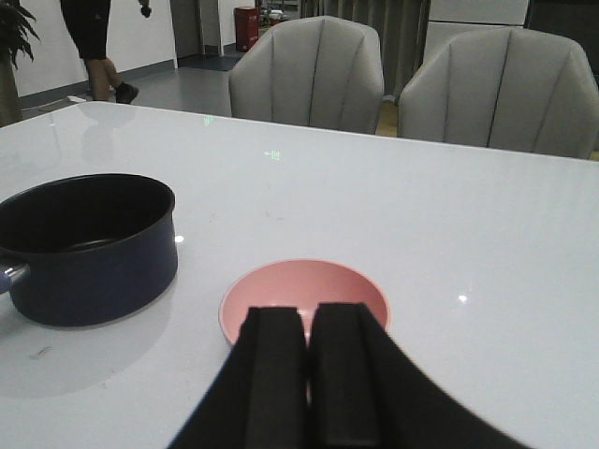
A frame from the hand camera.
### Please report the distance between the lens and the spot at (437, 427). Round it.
Around 7 cm.

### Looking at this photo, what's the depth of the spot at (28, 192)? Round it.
I'd say 48 cm.

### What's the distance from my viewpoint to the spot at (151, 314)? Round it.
Looks like 44 cm.

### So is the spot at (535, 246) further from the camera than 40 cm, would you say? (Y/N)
Y

